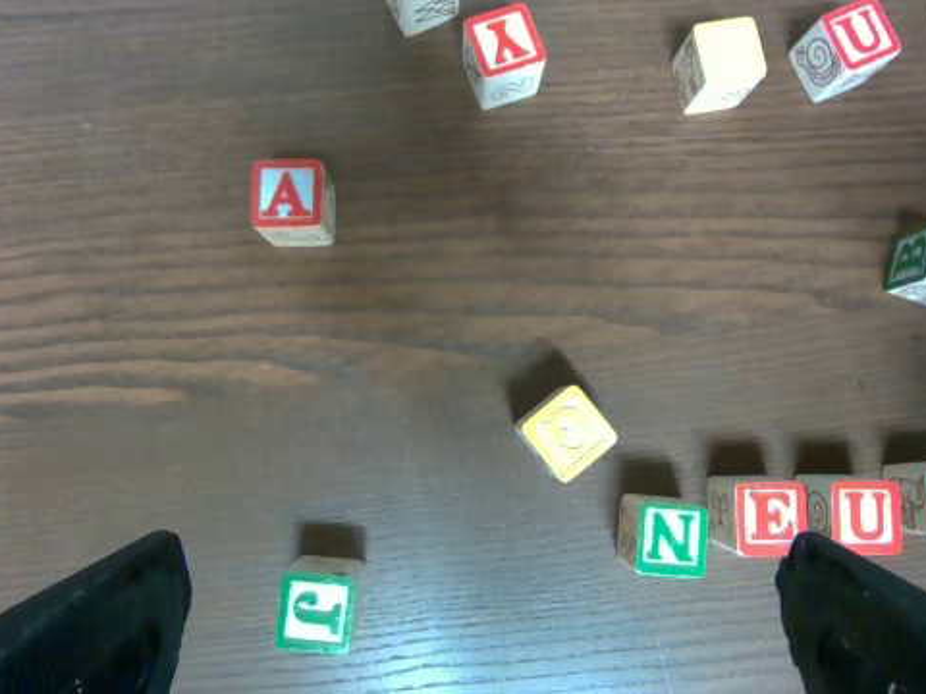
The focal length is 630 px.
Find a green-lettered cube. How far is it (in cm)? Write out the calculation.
Position in the image: (660, 531)
Opposite edges: (617, 532), (707, 541)
Apparent size = √((707 − 617)² + (541 − 532)²) = 90 px
True size ≈ 3.7 cm
Depth = focal length × true size ÷ apparent size = 630 × 3.7 ÷ 90 = 25.9 cm
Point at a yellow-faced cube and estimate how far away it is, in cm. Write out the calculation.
Position in the image: (566, 432)
Opposite edges: (543, 403), (591, 463)
Apparent size = √((591 − 543)² + (463 − 403)²) = 77 px
True size ≈ 3.2 cm
Depth = focal length × true size ÷ apparent size = 630 × 3.2 ÷ 77 = 26.2 cm
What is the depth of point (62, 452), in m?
0.278
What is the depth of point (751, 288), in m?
0.303
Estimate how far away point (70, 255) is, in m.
0.288
